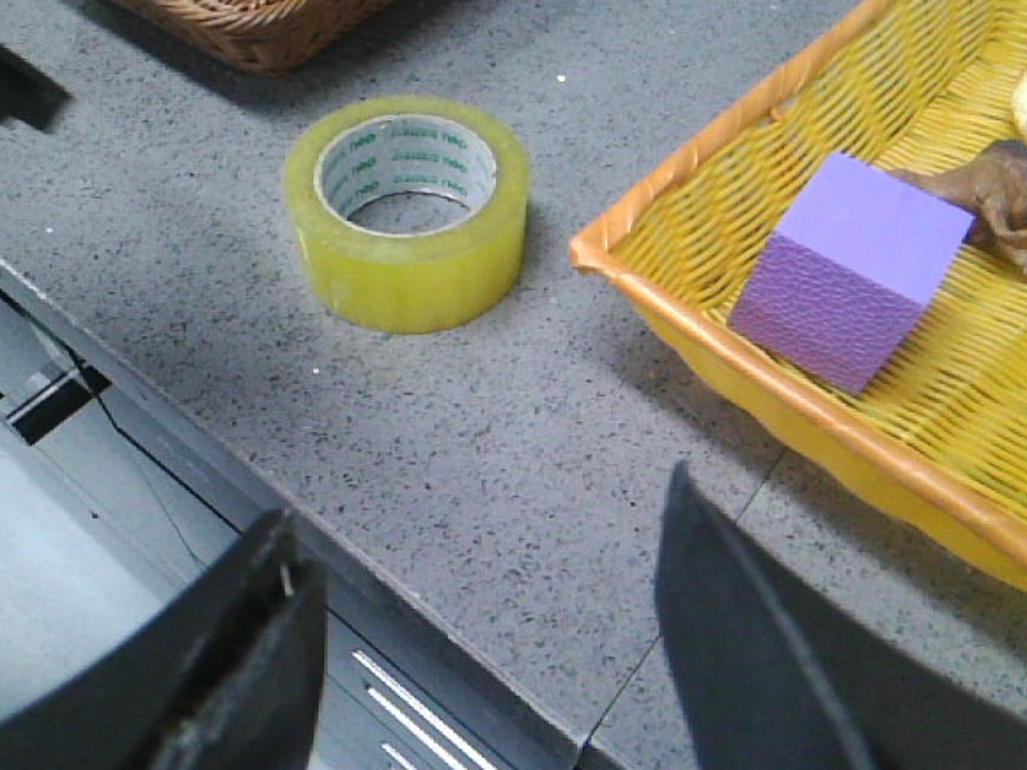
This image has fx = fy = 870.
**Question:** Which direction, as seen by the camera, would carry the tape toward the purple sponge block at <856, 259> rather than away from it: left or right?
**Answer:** right

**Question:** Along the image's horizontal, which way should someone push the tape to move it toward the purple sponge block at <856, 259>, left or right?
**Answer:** right

